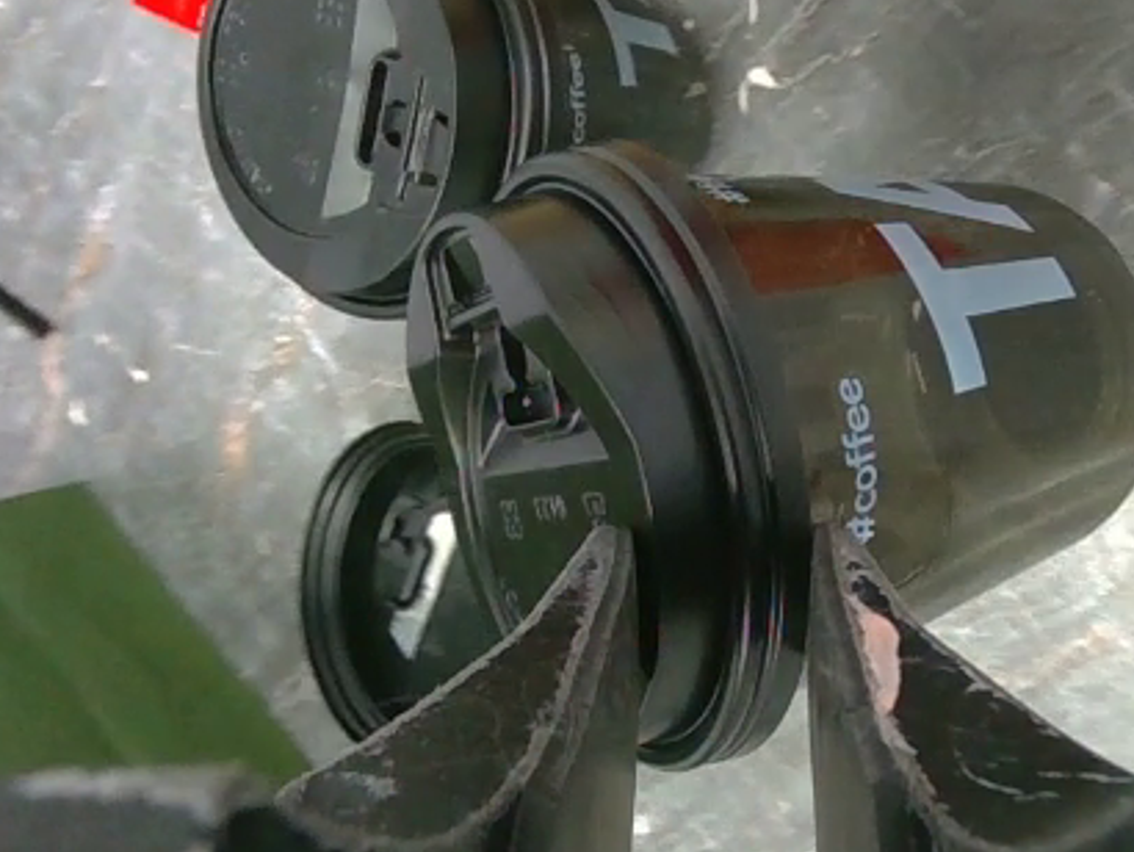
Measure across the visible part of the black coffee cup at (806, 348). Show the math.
Real size ≈ 10.4 cm
Endpoints: (471, 563), (1042, 197)
Size in pixels = √((1042 − 471)² + (563 − 197)²) = 678 px
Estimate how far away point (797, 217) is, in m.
0.159
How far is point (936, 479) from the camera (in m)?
0.156
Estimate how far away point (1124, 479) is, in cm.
19.1
